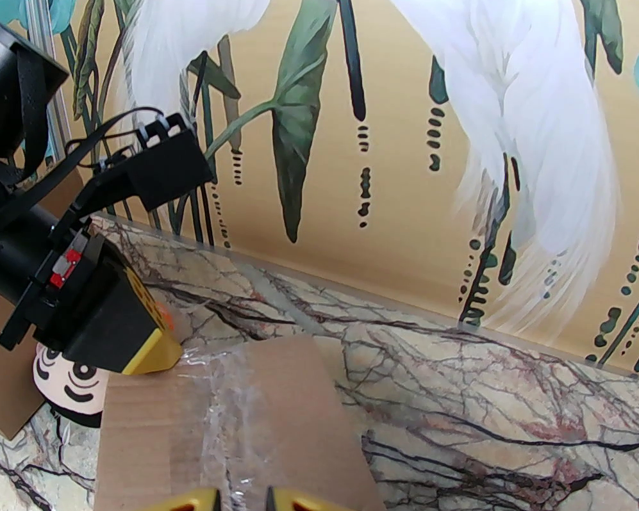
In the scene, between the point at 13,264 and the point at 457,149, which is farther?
the point at 457,149

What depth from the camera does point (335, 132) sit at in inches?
19.76

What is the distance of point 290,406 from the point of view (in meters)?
0.226

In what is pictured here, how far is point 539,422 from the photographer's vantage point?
1.273 feet

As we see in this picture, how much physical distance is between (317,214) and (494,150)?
25.1 centimetres

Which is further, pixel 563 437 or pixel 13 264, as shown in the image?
pixel 563 437

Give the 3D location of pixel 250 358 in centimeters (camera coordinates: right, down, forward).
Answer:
(-4.1, 6.3, 25.5)

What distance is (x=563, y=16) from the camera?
0.315 m

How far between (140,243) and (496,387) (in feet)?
1.901

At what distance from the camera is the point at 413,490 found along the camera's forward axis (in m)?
0.335

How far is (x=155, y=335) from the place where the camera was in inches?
8.73

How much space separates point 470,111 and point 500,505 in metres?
0.390

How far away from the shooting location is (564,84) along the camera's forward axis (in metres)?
0.351

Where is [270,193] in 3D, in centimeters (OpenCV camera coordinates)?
(-6.8, -8.6, 59.0)

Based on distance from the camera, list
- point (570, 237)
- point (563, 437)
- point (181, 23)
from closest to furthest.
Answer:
1. point (563, 437)
2. point (570, 237)
3. point (181, 23)

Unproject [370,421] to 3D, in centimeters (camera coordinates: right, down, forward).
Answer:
(5.5, 16.3, 40.4)

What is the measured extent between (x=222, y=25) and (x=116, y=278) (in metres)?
0.415

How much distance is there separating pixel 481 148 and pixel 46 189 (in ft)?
1.344

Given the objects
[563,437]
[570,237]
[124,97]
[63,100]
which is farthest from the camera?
[63,100]

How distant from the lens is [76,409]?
327 millimetres

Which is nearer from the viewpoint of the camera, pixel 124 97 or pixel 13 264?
pixel 13 264

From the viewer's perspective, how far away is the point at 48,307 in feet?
0.564

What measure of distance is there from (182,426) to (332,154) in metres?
0.385
